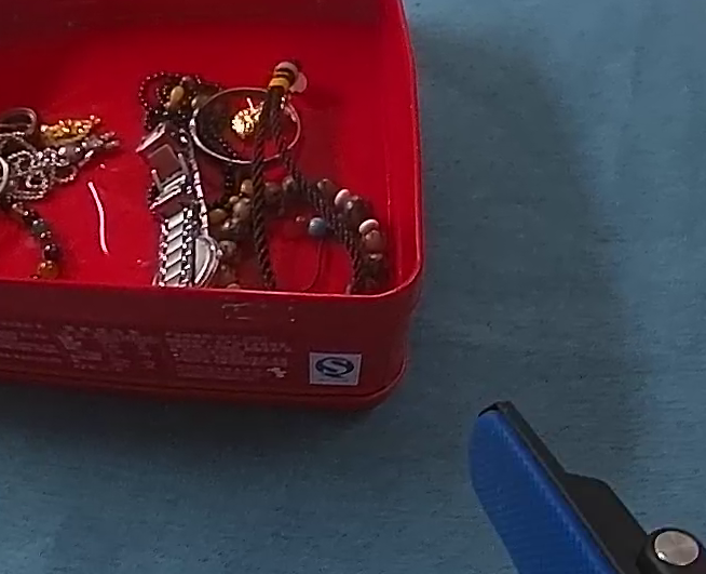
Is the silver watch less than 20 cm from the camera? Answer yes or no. No
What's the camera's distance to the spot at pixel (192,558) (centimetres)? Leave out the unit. 19.2
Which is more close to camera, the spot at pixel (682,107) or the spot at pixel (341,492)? spot at pixel (341,492)
